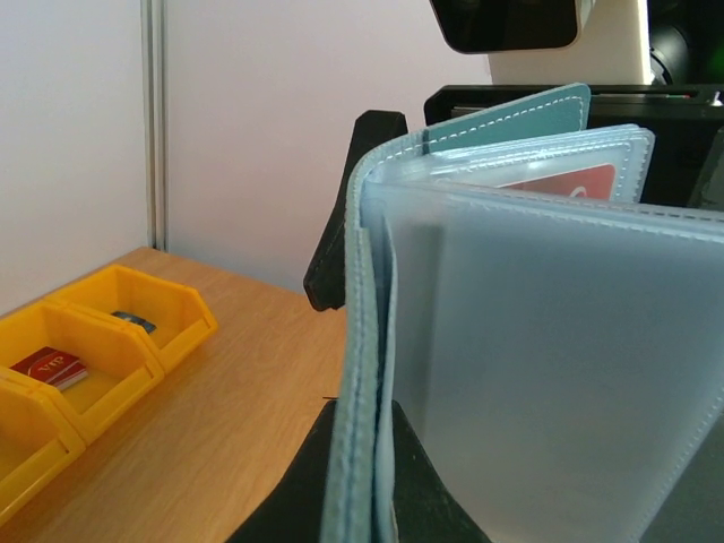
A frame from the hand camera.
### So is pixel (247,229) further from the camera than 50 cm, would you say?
Yes.

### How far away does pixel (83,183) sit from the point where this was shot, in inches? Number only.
28.0

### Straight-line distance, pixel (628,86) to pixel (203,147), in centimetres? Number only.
79.0

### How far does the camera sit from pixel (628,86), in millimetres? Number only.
142

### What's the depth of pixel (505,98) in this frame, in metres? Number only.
0.163

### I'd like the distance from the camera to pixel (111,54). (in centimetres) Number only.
68.8

